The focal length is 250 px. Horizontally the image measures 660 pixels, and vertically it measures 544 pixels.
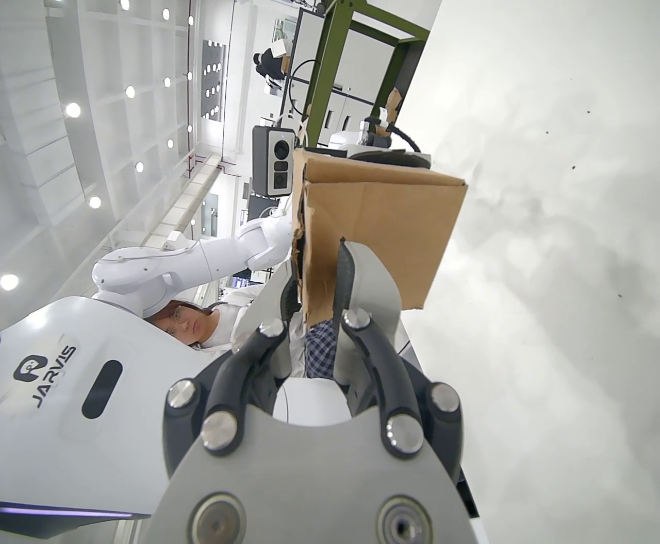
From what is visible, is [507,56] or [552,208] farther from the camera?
[507,56]

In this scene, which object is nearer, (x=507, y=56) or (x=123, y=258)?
(x=507, y=56)

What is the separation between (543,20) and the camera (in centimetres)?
24.1

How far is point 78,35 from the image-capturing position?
2.762 metres

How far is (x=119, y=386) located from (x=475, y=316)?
0.460 m

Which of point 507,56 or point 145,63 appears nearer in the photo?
point 507,56

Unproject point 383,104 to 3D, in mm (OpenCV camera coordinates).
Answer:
(270, -700, 1096)

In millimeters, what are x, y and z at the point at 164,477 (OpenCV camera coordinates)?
(-196, 270, 277)

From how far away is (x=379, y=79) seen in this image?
1064mm

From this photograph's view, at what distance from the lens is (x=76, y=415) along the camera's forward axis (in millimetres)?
242

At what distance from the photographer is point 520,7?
0.883ft

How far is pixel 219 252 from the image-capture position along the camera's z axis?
20.35 inches

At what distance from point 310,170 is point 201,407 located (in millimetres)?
110

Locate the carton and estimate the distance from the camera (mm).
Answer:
(383,232), 145 mm

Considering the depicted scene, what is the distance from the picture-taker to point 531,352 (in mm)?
236

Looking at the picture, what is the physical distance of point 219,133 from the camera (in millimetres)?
6195

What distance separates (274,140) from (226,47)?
280.43 inches

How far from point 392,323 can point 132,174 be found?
19.062ft
